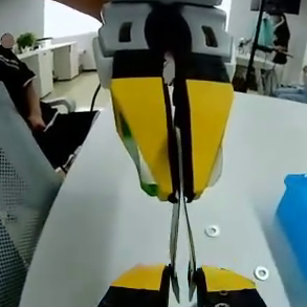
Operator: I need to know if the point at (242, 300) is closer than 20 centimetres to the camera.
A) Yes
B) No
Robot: A) Yes
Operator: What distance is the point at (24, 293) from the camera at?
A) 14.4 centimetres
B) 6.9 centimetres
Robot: A) 14.4 centimetres
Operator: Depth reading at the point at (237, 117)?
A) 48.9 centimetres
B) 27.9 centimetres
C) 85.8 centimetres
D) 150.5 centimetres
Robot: A) 48.9 centimetres
